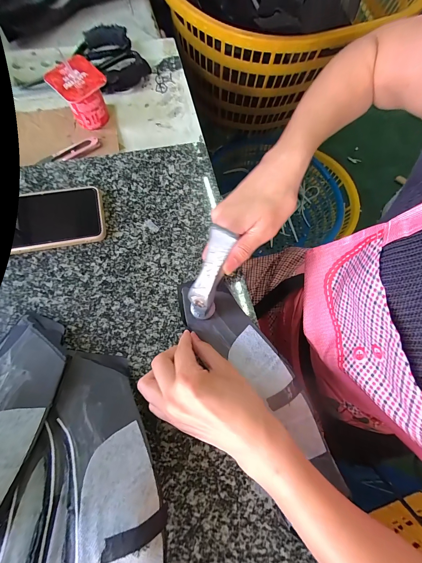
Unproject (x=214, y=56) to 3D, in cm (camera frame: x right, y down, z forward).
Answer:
(0.8, -48.9, 57.1)

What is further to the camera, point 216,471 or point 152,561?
point 216,471

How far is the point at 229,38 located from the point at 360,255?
0.51m

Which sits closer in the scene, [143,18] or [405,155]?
[143,18]

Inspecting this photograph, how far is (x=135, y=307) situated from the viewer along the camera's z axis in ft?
1.05

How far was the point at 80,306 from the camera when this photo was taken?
0.32 m

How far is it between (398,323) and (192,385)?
186 mm

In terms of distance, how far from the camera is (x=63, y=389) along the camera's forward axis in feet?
0.86

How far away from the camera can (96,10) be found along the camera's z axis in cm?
50.4

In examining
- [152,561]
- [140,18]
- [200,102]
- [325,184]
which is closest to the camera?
[152,561]

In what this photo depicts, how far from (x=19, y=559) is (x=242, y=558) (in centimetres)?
20.1

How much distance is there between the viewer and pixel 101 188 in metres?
0.36

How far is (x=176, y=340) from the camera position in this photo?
314 mm

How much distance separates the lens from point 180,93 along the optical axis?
1.448ft

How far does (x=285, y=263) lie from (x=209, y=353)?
0.29 m

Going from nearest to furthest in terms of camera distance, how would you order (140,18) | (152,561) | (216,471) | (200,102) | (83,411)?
1. (152,561)
2. (83,411)
3. (216,471)
4. (140,18)
5. (200,102)

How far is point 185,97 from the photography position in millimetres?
440

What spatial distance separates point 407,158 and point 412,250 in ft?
4.99

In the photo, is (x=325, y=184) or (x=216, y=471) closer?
(x=216, y=471)

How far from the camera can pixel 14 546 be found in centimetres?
18.8

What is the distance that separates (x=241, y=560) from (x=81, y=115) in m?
0.57

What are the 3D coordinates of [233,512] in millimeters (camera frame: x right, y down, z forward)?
(23, 239, 272)

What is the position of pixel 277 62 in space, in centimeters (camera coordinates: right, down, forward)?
(13.7, -44.8, 53.8)
